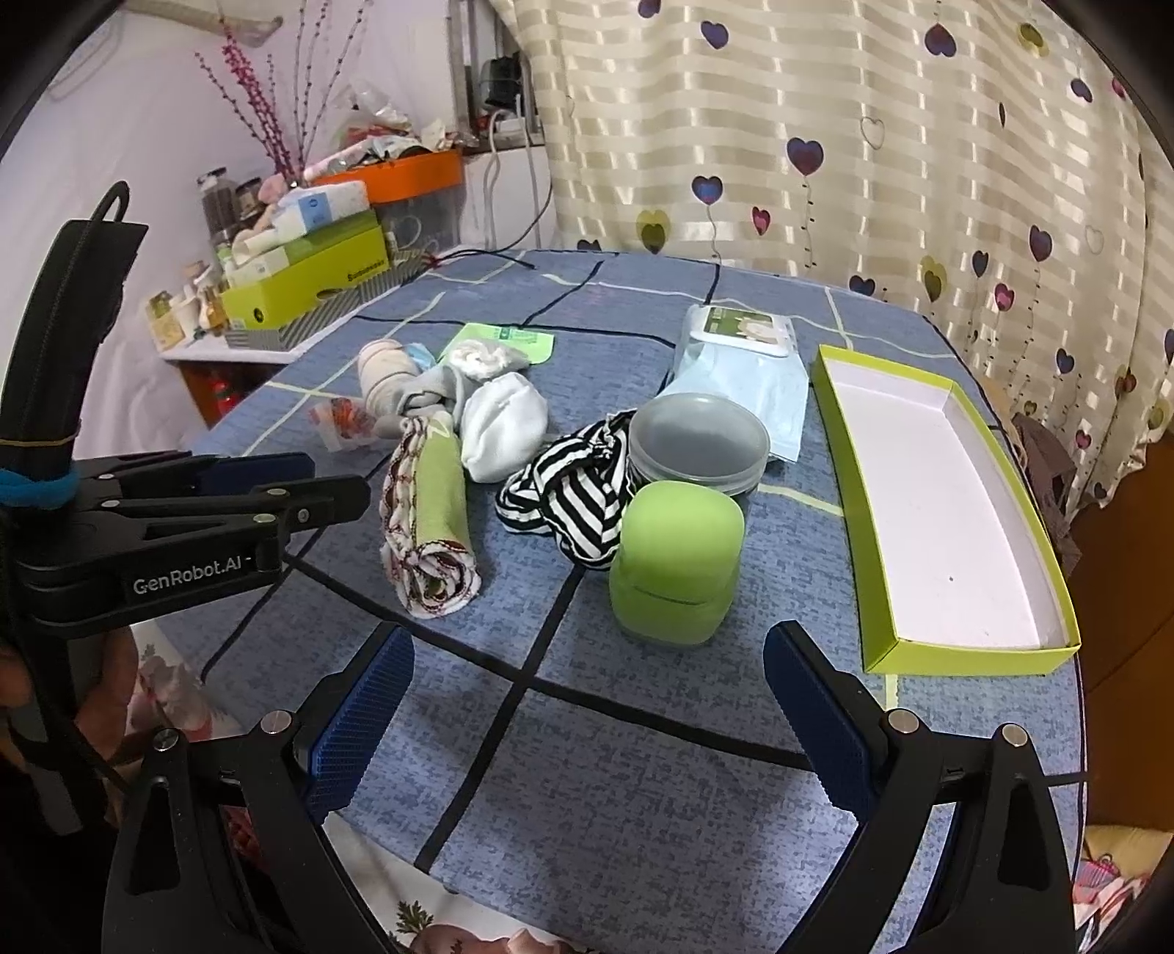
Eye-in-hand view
Do you know how wide the green container at (674, 568) is?
(A) 3 centimeters
(B) 5 centimeters
(C) 2 centimeters
(D) 7 centimeters
Answer:
(B)
What's your best estimate of how long the green container at (674, 568) is?
(A) 11 centimeters
(B) 7 centimeters
Answer:
(B)
If I'm looking through this camera, how far away is the green container at (674, 568)?
(A) 16 centimeters
(B) 9 centimeters
Answer:
(A)
